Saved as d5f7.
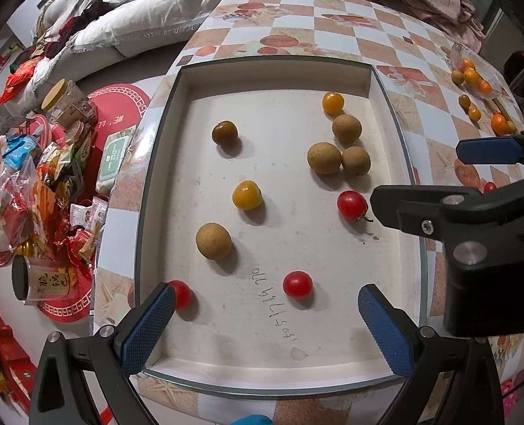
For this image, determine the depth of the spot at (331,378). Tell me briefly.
That's 11.8 cm.
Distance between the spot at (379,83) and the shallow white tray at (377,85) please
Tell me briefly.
Best guess: 0.4 cm.
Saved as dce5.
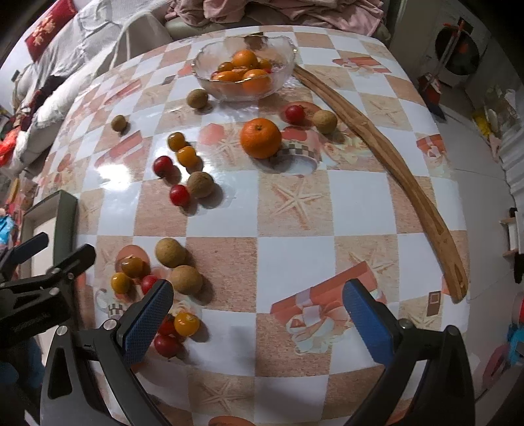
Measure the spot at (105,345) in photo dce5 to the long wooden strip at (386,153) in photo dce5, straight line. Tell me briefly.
24.7 cm
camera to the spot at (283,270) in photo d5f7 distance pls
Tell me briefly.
The camera is 15.6 cm from the spot at (283,270) in photo d5f7.
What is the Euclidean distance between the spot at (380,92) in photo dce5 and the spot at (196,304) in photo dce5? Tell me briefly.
Looks like 33.7 cm.
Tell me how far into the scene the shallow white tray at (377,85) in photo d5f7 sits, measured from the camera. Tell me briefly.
The shallow white tray at (377,85) in photo d5f7 sits about 17.2 cm away.
